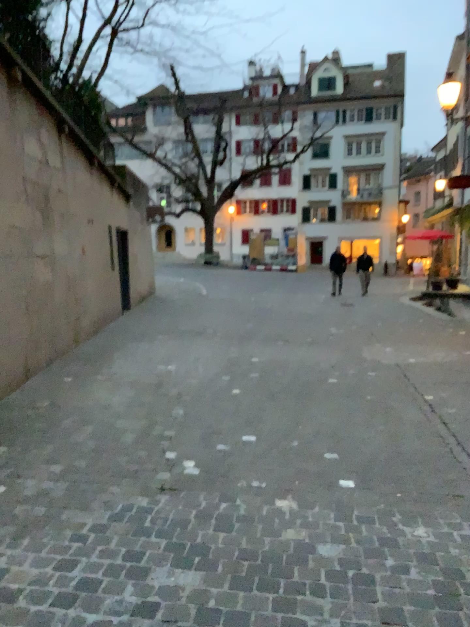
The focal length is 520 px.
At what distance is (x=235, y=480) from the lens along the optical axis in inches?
122

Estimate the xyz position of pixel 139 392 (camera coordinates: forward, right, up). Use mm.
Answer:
(4809, -868, -783)

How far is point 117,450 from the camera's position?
11.3 ft

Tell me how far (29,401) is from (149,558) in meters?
2.57

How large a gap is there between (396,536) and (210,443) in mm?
1486

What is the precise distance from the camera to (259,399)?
4.73 m

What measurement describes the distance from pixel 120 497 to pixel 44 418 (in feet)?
4.86

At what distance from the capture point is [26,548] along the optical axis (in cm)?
234

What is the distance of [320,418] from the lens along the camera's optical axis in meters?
4.25

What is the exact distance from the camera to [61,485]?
9.71 feet

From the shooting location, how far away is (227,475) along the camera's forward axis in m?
3.16

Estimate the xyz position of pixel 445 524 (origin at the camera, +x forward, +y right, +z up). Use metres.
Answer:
(2.66, 1.08, -1.11)

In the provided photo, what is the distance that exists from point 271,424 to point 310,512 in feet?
4.54

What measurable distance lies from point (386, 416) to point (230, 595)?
2.61m

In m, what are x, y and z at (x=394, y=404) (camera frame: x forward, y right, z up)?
(4.67, 1.43, -0.87)

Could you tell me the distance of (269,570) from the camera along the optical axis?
7.36 ft

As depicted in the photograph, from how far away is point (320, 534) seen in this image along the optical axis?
2.53m
